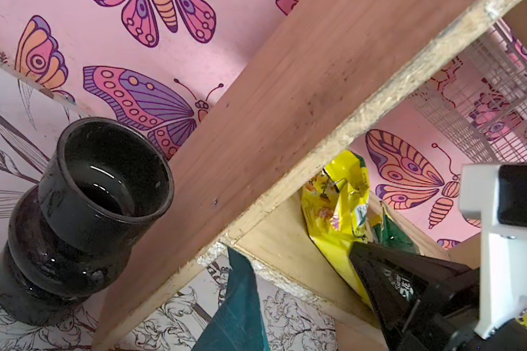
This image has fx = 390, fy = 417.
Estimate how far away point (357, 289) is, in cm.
31.7
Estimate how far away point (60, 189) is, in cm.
25.9
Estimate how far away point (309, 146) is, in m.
0.22
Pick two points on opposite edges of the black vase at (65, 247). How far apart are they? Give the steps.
Actual span ≈ 19.1 cm
Edges: (20, 321), (138, 133)
Span in the image = √((138 − 20)² + (321 − 133)²) = 222 px
